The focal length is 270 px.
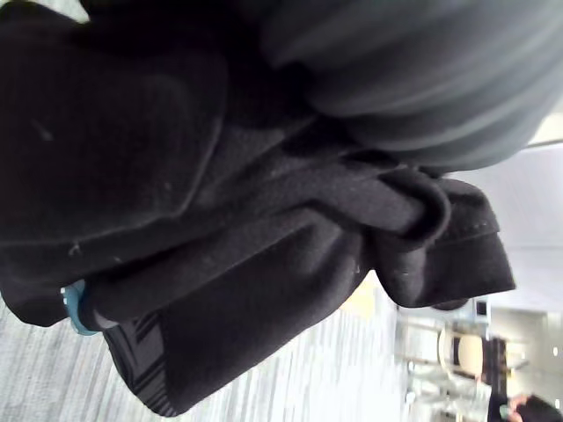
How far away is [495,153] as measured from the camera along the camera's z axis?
6.9 cm

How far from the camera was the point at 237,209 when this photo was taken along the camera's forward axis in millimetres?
66

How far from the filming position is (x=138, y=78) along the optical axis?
55 mm

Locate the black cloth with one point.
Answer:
(220, 229)

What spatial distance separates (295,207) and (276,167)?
0.015m

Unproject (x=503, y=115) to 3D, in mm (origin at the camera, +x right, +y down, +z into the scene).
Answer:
(48, -23, 60)

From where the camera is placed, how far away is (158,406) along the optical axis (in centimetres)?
12.7

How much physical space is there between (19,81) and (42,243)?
0.035 meters

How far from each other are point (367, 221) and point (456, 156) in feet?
0.090

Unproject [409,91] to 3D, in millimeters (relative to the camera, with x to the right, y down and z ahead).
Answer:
(23, -24, 51)

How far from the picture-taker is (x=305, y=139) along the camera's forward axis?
6.4cm

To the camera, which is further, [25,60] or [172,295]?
[172,295]

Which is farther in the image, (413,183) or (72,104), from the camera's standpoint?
(413,183)

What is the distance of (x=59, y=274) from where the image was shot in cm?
7.1

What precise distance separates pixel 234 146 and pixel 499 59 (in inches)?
2.12

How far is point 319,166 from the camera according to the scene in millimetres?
67

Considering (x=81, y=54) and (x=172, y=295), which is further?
(x=172, y=295)

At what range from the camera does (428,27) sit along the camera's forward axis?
4.4cm
